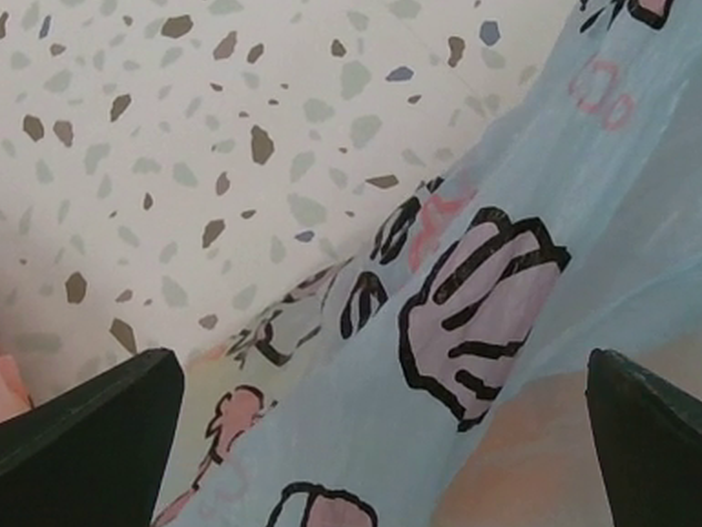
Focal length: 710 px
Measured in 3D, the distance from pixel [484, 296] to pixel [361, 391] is 36mm.
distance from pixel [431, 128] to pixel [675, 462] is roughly 319mm
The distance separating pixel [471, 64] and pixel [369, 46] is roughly 63mm.
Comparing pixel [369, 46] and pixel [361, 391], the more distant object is pixel [369, 46].
